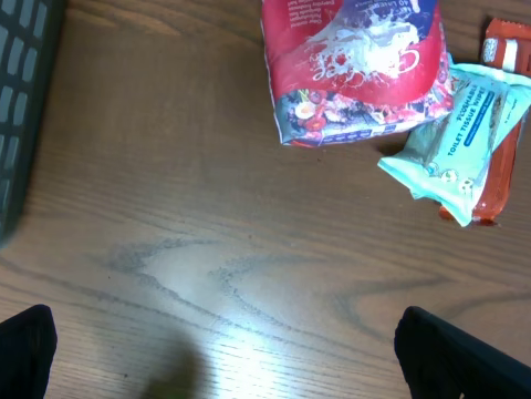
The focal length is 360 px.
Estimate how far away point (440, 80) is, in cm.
26.8
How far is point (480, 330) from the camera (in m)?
0.330
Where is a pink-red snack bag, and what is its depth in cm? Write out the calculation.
Pixel: (361, 87)
Endpoints: (270, 75), (446, 53)
Apparent size = sqrt((446 - 270)^2 + (75 - 53)^2) = 177 px
Actual size: about 13.2 cm
Distance from the camera = focal length * actual size / apparent size = 360 * 13.2 / 177 = 26.8 cm
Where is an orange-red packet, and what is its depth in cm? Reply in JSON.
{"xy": [511, 43], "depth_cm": 29.7}
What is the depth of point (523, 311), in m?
0.327
